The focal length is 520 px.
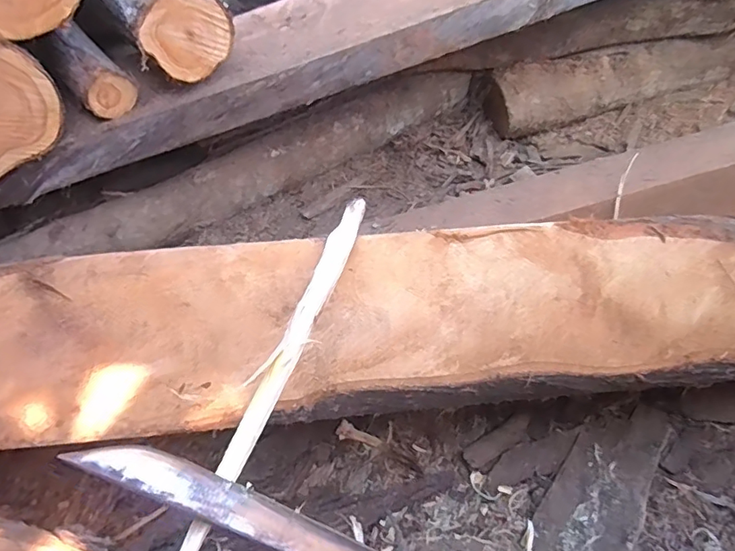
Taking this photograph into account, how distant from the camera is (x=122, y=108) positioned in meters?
1.108

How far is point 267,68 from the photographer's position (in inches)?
44.70

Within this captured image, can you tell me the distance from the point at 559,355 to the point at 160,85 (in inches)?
39.04

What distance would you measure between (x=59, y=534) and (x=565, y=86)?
1.537 meters

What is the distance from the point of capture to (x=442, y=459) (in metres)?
0.973

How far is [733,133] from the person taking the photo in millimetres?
1250

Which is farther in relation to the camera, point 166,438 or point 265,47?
point 265,47

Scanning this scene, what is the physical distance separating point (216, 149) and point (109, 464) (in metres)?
1.215

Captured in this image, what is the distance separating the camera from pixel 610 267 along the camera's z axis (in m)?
0.807

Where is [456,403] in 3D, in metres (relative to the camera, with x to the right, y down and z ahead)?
(0.140, 0.200, 0.811)

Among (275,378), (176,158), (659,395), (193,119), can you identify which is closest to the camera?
(275,378)

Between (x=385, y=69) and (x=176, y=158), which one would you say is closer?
(x=385, y=69)

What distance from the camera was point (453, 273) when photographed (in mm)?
808

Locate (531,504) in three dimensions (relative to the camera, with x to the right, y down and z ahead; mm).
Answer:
(287, 399, 896)

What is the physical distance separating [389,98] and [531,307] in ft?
3.113

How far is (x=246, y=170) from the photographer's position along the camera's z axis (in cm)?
140.6

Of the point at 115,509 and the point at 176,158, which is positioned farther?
the point at 176,158

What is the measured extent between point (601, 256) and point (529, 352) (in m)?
0.192

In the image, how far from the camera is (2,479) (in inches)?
44.38

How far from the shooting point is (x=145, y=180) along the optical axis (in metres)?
1.559

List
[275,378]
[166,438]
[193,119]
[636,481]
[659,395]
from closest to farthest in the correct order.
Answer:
[275,378] < [166,438] < [636,481] < [659,395] < [193,119]

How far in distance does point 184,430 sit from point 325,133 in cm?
94.4

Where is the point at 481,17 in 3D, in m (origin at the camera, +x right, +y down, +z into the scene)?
(0.253, -0.571, 1.146)
